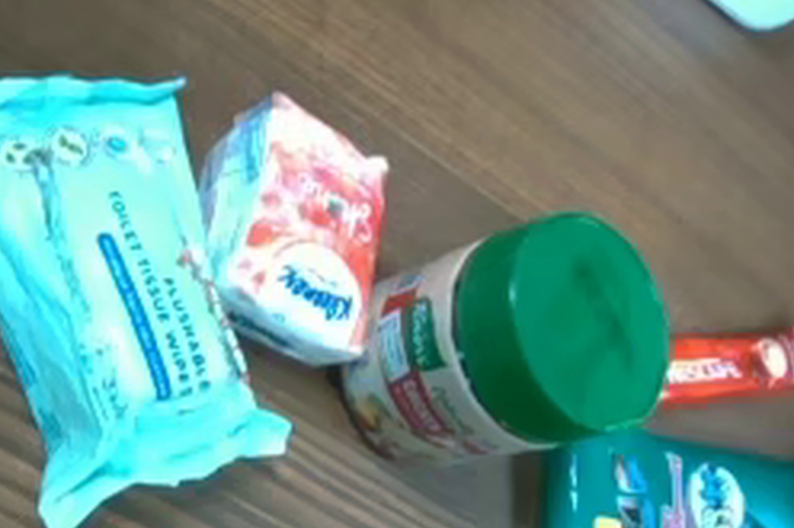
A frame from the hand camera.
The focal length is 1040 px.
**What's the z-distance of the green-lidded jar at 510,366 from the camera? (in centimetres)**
approx. 28.6 cm

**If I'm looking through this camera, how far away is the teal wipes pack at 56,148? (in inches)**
approx. 11.2 in

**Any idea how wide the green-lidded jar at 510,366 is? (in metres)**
approx. 0.062 m

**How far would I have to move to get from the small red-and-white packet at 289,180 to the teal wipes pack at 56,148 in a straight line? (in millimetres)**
approx. 73 mm

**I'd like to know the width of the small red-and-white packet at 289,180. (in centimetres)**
approx. 5.6 cm

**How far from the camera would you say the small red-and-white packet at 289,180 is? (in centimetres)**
approx. 31.8 cm

